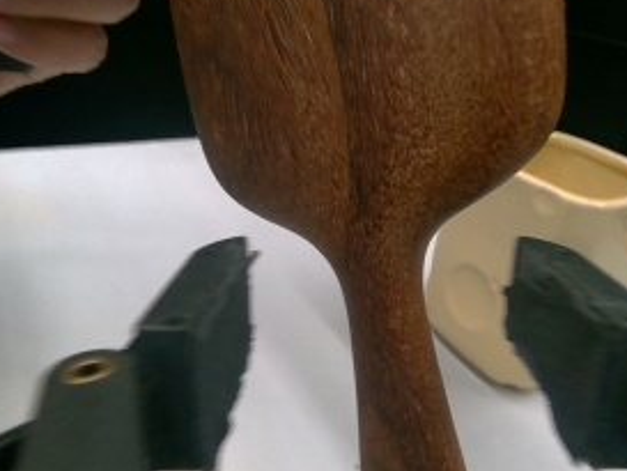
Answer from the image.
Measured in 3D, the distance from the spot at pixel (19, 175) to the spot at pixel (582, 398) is 43 centimeters.
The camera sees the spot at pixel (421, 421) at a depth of 12 centimeters.
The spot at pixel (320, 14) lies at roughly 8 centimeters from the camera.
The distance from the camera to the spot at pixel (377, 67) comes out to 8 centimeters.
